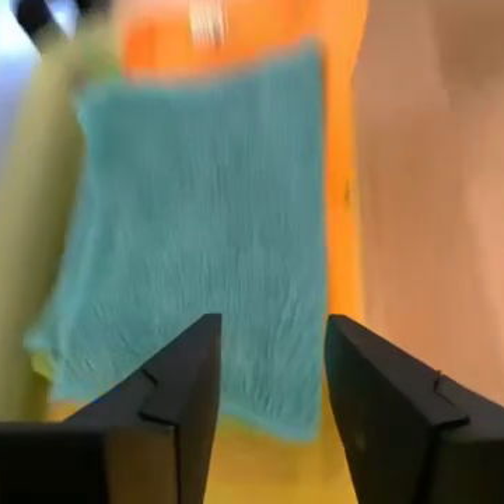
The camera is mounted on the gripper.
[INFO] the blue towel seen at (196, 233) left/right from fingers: Left by 2.9 centimetres
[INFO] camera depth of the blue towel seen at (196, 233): 21.1 centimetres
